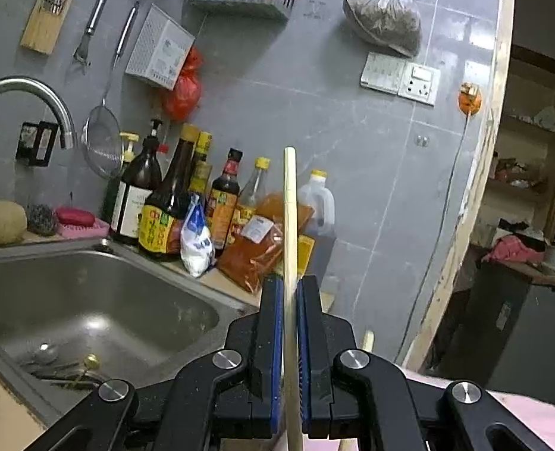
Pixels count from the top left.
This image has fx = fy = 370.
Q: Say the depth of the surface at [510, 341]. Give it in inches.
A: 39.2
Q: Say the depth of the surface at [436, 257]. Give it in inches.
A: 29.1
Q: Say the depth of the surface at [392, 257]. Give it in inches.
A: 30.1
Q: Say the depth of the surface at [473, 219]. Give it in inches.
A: 28.7
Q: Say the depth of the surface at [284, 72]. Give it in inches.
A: 31.9
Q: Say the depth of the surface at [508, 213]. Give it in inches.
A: 71.9
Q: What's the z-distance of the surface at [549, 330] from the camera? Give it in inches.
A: 37.6
